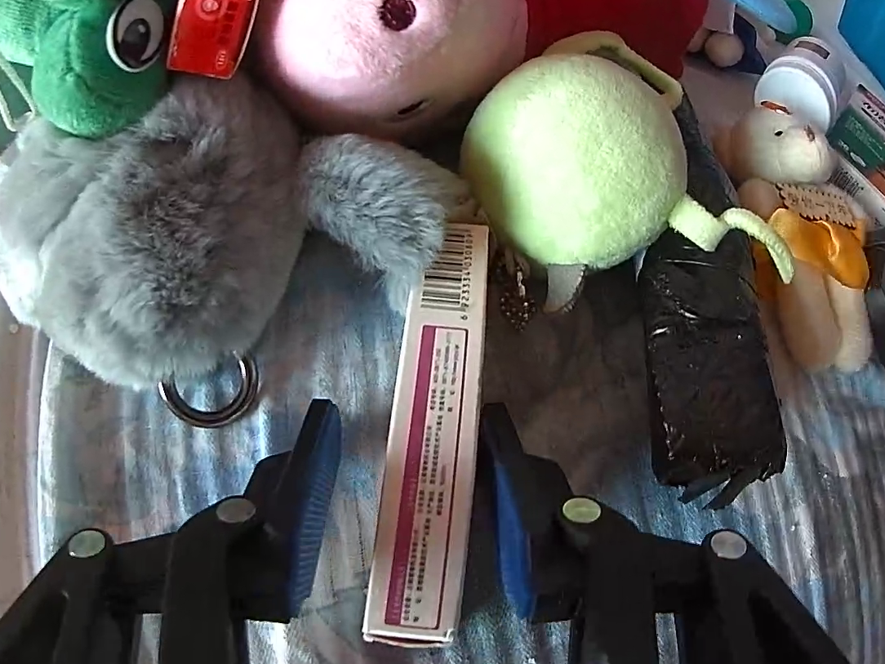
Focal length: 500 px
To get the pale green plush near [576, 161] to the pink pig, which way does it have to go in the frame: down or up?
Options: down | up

up

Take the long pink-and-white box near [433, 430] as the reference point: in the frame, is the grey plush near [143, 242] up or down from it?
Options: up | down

up

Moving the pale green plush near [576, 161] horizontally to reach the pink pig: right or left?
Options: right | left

left

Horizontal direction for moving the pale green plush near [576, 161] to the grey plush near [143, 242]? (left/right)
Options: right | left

left

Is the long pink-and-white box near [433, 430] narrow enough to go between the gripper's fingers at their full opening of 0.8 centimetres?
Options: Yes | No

No

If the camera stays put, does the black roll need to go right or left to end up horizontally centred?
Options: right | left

left

